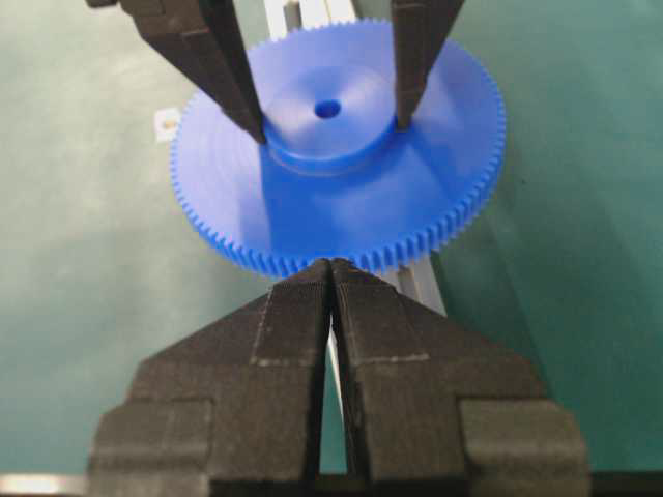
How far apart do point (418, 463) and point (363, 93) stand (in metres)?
0.222

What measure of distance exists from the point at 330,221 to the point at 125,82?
30.2cm

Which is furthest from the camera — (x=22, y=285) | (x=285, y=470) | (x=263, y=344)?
(x=22, y=285)

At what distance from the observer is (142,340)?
373mm

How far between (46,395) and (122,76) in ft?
0.817

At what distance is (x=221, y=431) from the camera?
79 millimetres

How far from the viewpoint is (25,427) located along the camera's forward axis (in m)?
0.351

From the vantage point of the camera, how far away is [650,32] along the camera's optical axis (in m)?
0.470

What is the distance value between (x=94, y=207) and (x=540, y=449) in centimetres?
39.6

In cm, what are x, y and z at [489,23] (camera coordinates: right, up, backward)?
(11.8, 17.1, -48.9)

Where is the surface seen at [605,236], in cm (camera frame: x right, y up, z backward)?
(15.7, 1.2, -38.1)

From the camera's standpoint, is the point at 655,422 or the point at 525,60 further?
the point at 525,60

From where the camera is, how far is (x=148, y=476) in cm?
7.7

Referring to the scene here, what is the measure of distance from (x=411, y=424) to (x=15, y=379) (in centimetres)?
34.0

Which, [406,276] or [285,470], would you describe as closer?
[285,470]

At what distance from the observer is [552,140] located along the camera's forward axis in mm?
423

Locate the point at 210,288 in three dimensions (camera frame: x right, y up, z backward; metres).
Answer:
(-0.067, -0.017, -0.387)

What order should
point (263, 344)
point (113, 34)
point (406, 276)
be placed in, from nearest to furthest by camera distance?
point (263, 344) → point (406, 276) → point (113, 34)

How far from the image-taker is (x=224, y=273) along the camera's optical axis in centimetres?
39.1

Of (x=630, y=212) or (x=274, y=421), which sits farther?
(x=630, y=212)

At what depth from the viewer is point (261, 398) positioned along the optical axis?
0.086 m

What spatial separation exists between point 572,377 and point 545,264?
6.7 centimetres

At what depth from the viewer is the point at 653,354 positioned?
1.115 feet
